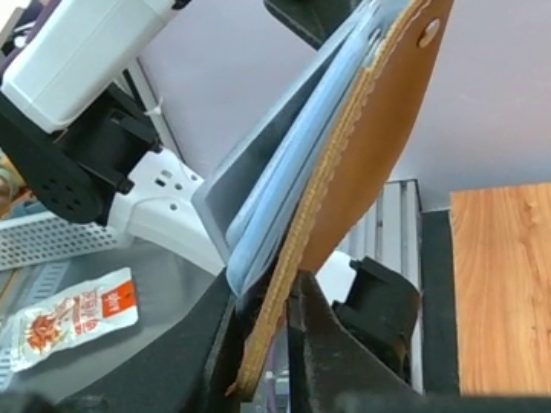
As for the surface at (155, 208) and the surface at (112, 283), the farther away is the surface at (112, 283).
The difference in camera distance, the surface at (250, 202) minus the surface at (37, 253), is -30.6 inches.
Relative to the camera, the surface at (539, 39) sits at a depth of 26.9 inches.
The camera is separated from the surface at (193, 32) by 28.9 inches.
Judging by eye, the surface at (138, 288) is 32.2 inches from the camera.
